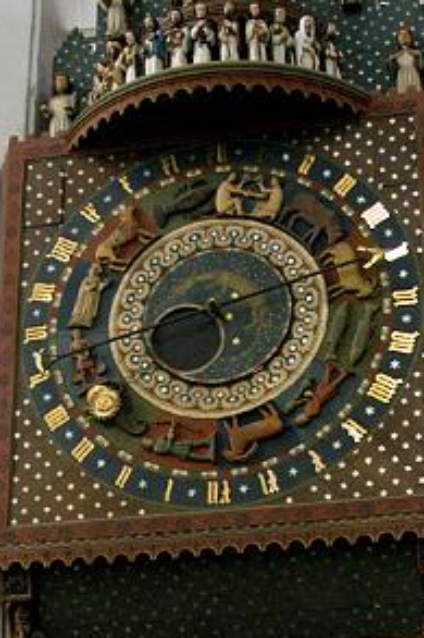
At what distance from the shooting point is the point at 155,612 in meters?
8.26

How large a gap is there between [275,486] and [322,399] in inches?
21.8

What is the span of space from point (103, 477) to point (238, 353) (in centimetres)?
101

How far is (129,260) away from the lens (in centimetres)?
900

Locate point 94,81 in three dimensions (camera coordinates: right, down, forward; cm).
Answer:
(-72, -144, 976)

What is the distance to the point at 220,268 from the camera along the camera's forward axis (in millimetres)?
8839

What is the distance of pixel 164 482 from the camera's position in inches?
327

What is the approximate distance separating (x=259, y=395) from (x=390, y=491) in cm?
95

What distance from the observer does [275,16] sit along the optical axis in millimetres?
9344

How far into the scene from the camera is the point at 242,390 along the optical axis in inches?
334

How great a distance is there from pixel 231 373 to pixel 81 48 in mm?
2749

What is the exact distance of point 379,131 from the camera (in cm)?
893

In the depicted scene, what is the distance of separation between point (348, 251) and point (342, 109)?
2.91 ft

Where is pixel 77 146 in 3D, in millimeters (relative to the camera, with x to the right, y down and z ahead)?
(-790, -999, 9303)

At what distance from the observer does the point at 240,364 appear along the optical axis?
28.1 ft

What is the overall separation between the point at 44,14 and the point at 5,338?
2592mm

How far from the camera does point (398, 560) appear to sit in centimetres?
793

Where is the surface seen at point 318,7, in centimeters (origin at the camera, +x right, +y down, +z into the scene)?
(66, -191, 988)
